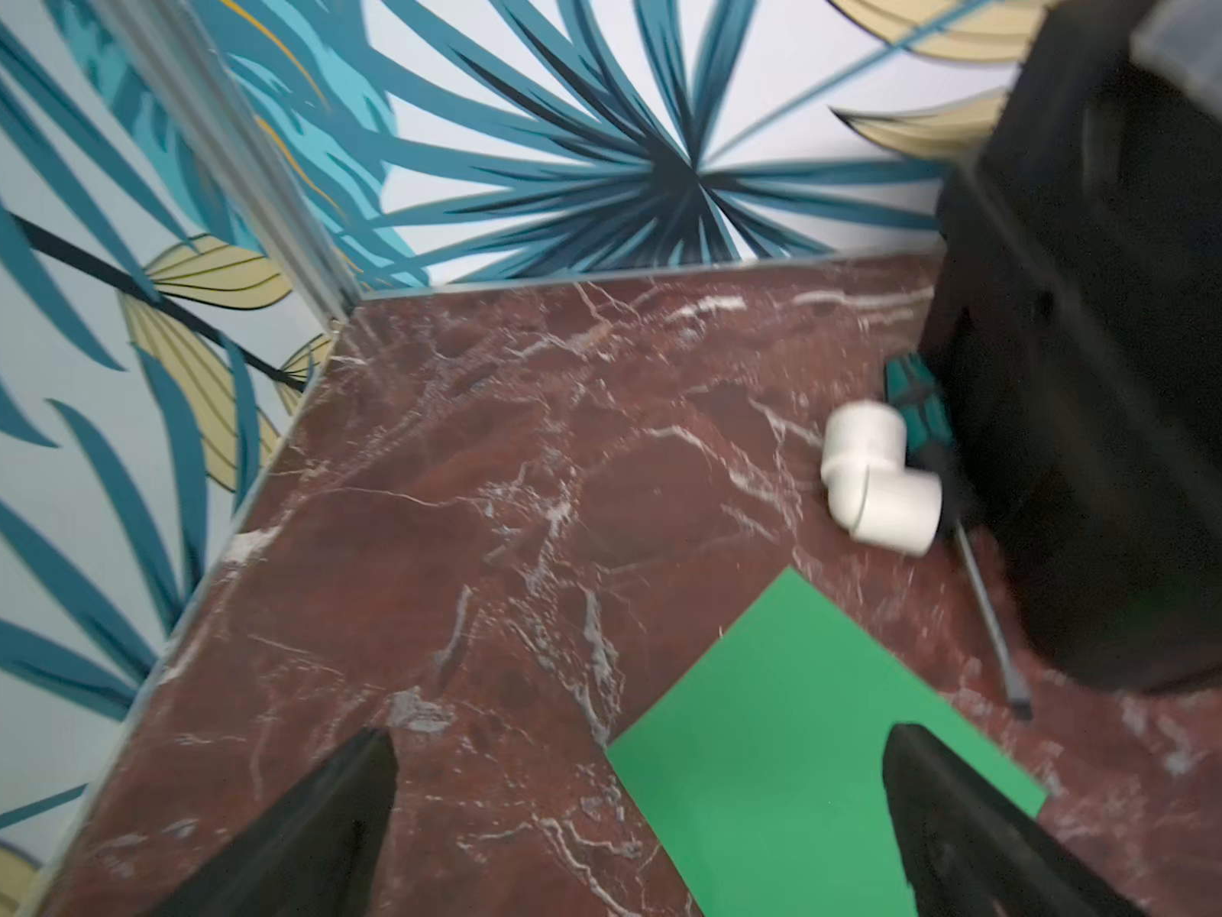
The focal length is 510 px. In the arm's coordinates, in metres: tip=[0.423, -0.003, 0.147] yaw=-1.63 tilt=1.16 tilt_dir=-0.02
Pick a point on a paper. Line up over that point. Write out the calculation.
Paper: at (748, 766)
Where the gripper would land: (665, 830)
Offset right in the picture ≈ 0.034 m
Offset up in the picture ≈ 0.020 m
Picture right, in the arm's axes = (cos(yaw), sin(yaw)) = (cos(-1.63), sin(-1.63)) = (-0.059, -0.998)
Picture up, in the arm's axes = (-sin(yaw), cos(yaw)) = (0.998, -0.059)
Move = offset right * picture right + offset up * picture up = 0.034 * (-0.059, -0.998) + 0.020 * (0.998, -0.059) = (0.018, -0.035) m
Goal = tip + move = (0.423, -0.003) + (0.018, -0.035) = (0.441, -0.038) m
Length of the move = sqrt(0.018^2 + (-0.035)^2) = 0.039 m
Lined up before the move (within 0.02 m)? 0.039 >= 0.02, so no
